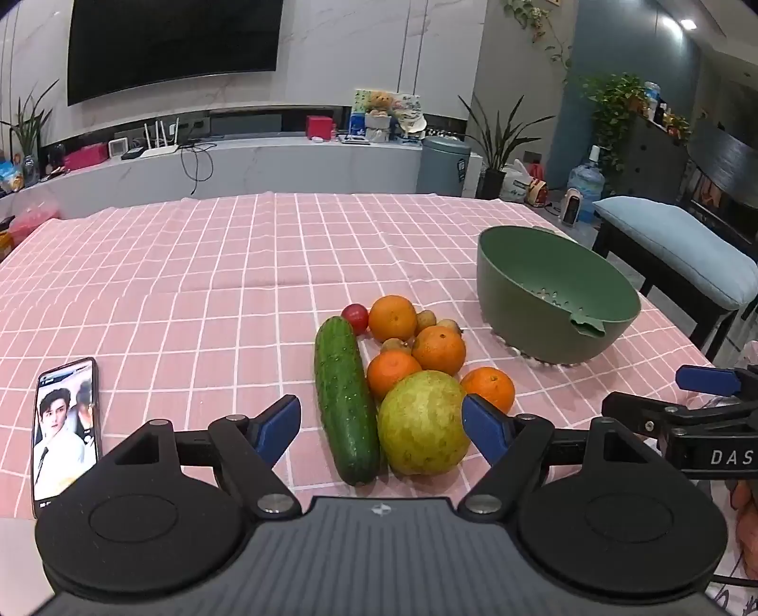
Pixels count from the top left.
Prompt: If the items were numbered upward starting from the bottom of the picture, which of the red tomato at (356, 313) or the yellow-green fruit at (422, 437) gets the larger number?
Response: the red tomato

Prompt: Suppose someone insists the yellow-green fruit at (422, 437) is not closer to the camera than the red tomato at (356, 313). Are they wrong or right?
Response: wrong

